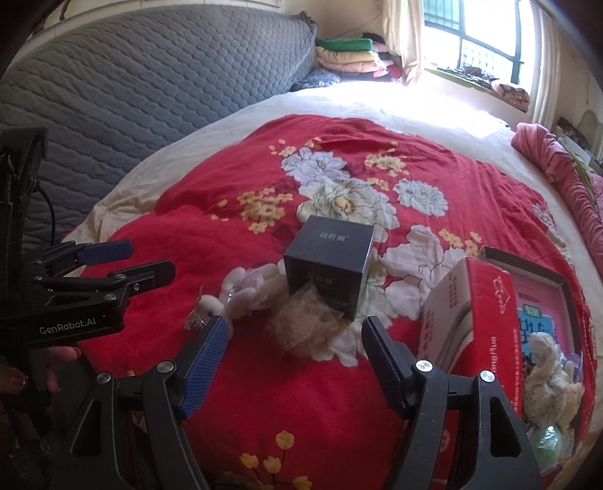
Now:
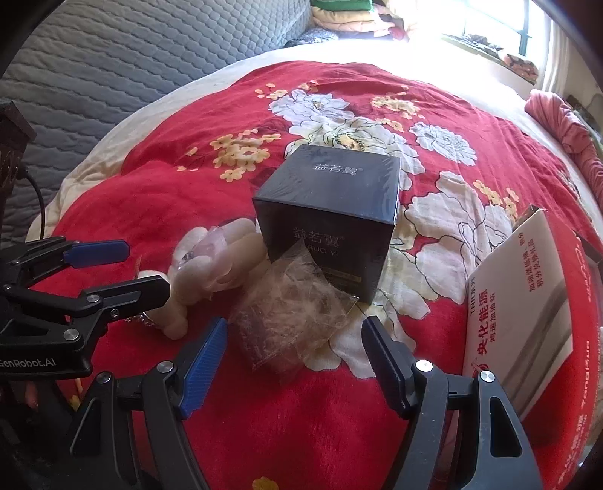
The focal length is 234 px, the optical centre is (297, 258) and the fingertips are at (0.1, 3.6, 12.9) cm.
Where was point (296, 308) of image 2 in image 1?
[308, 319]
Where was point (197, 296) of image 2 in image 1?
[243, 313]
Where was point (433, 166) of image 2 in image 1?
[406, 221]
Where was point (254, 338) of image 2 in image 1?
[283, 336]
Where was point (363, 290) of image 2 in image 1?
[349, 310]
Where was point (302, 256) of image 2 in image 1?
[312, 289]
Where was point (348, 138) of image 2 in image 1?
[343, 199]
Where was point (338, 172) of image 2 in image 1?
[333, 239]
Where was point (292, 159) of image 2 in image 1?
[304, 227]
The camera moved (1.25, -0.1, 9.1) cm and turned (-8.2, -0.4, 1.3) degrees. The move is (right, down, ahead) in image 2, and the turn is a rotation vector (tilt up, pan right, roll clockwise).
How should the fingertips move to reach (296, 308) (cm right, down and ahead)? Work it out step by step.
Match in image 1: (308, 319)
Lens distortion: too large to triangulate
Depth by eye ≈ 10.9 cm
Right of the camera = (x - centre x) · depth / focal length = (296 - 297) · 10.9 / 234 = 0.0 cm
Down from the camera = (y - centre y) · depth / focal length = (308 - 258) · 10.9 / 234 = 2.3 cm
Offset = (right, down, depth) - fingertips = (0.0, 2.3, 10.9) - (0.1, 3.6, 12.9) = (-0.1, -1.3, -2.0) cm
Would the fingertips close on that exact spot? maybe
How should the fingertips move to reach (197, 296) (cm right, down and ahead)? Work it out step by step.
Match in image 1: (243, 313)
Lens distortion: too large to triangulate
Depth by eye ≈ 13.4 cm
Right of the camera ≈ -6.2 cm
Down from the camera ≈ 2.4 cm
Offset = (right, down, depth) - fingertips = (-6.2, 2.4, 13.4) - (0.1, 3.6, 12.9) = (-6.3, -1.2, 0.5) cm
Would the fingertips close on that exact spot? no
